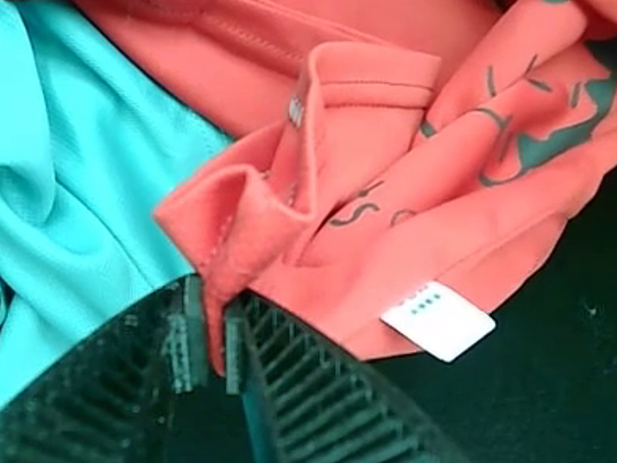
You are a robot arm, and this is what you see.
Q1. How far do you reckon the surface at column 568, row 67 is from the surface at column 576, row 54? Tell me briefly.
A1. It comes to 5mm.

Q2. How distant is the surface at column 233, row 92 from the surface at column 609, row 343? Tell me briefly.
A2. The distance is about 169mm.

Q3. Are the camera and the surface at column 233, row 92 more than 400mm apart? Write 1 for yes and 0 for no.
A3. 0

